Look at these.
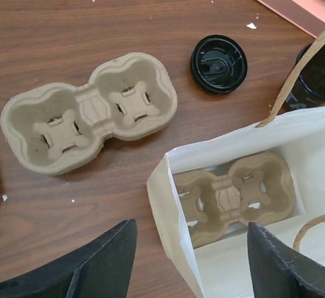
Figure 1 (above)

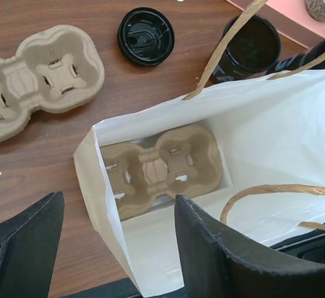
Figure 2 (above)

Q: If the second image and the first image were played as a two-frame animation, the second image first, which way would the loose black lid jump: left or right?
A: right
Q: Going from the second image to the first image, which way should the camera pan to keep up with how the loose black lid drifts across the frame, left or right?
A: right
